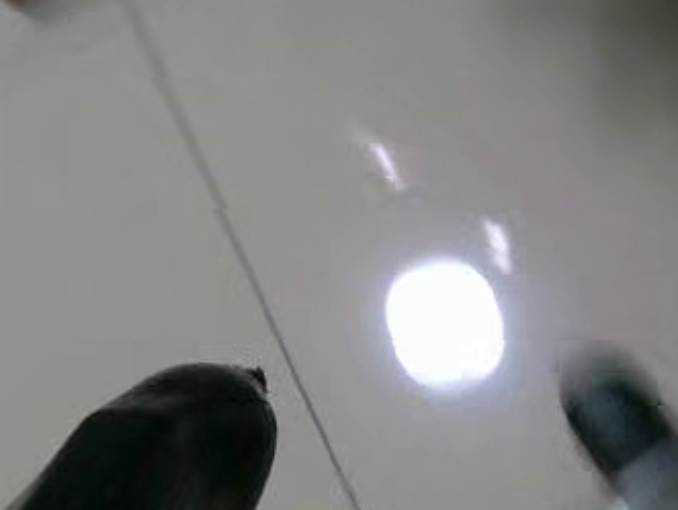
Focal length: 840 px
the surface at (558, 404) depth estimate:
62.7 centimeters
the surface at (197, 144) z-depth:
79.9 centimeters
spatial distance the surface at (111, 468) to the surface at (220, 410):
1.7 centimeters
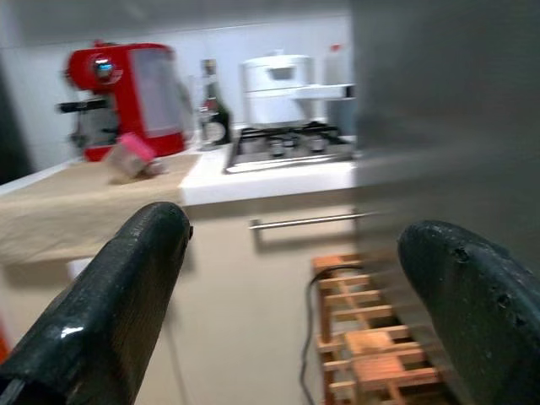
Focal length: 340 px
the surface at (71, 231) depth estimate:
56.1 centimeters
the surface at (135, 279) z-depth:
6.6 centimeters
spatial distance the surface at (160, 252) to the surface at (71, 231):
57.1 centimeters
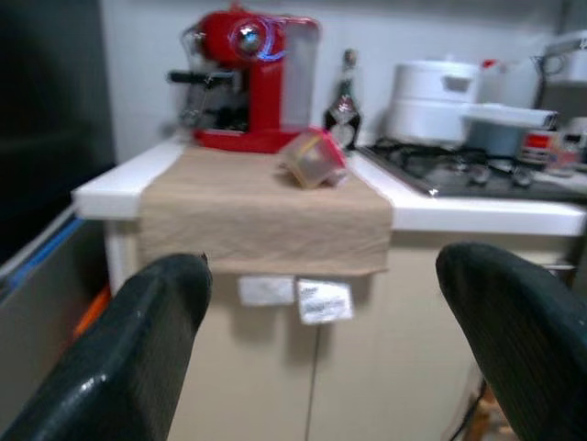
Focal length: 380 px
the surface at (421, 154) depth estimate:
76.1 centimeters
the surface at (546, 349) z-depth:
6.1 centimeters
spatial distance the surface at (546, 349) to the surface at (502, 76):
99.9 centimeters
